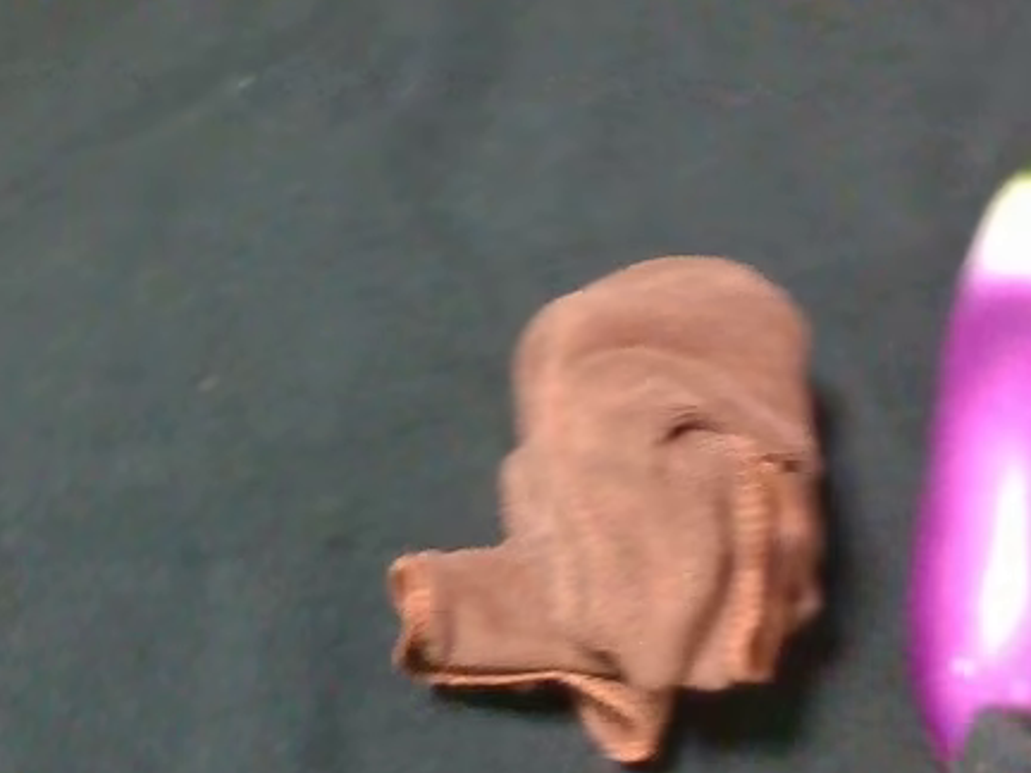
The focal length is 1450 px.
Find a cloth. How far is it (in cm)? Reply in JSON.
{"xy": [652, 573], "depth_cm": 33.3}
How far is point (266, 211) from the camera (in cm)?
45.8
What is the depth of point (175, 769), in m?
0.386
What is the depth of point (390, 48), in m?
0.480
